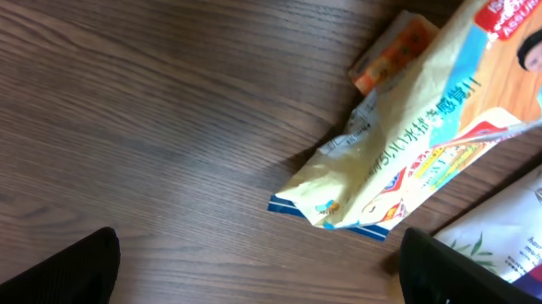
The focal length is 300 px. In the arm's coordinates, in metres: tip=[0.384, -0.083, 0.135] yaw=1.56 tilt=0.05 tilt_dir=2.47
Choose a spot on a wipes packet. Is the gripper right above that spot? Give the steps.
Wipes packet: at (466, 97)
Going straight down, the gripper lands at: (248, 106)
Error right in the picture ≈ 0.094 m
Error up in the picture ≈ 0.035 m
Picture right, in the arm's axes = (cos(yaw), sin(yaw)) = (cos(1.56), sin(1.56)) = (0.011, 1.000)
Picture up, in the arm's axes = (-sin(yaw), cos(yaw)) = (-1.000, 0.011)
Move = error right · picture right + error up · picture up = 0.094 · (0.011, 1.000) + 0.035 · (-1.000, 0.011) = (-0.034, 0.094) m
New position = tip + move = (0.384, -0.083) + (-0.034, 0.094) = (0.350, 0.011) m
Distance to move = √((-0.034)² + 0.094²) = 0.100 m
Lined up (within 0.02 m)? 0.100 ≥ 0.02, so no
